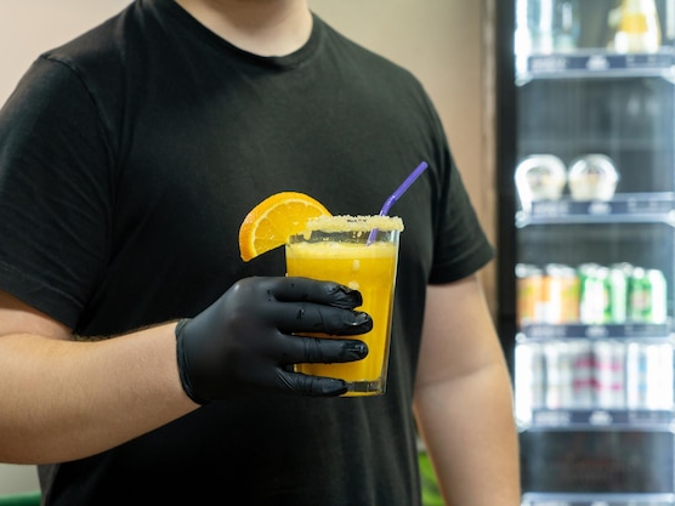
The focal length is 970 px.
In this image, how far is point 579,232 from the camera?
3461 millimetres

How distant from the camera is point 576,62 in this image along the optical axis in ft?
10.0

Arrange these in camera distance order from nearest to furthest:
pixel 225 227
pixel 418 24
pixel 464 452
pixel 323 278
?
1. pixel 323 278
2. pixel 225 227
3. pixel 464 452
4. pixel 418 24

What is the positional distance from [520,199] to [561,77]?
0.44 metres

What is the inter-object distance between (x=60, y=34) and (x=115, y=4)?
0.23 metres

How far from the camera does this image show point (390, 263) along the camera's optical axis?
1118 millimetres

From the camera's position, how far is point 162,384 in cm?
113

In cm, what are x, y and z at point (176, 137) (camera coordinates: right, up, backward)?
(-23, 16, -137)

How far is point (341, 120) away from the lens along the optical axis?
153 cm

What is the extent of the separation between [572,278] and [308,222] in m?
2.36

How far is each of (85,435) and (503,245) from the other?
6.55 ft

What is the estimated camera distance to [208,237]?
134 cm

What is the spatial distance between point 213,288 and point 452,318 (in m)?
0.51

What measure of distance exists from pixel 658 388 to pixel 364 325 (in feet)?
8.29

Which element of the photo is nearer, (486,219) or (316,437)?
(316,437)

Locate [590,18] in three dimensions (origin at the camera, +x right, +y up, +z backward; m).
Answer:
(0.89, 0.82, -3.40)

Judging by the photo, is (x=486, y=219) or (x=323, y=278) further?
(x=486, y=219)

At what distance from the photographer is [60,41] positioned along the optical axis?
3.43 metres

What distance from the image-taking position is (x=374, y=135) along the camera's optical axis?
156cm

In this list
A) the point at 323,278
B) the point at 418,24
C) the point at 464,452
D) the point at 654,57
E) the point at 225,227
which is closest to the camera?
the point at 323,278

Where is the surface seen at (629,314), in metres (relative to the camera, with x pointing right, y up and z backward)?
(0.98, -0.21, -3.26)

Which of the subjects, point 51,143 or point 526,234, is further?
point 526,234

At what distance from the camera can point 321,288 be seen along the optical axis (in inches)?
40.5
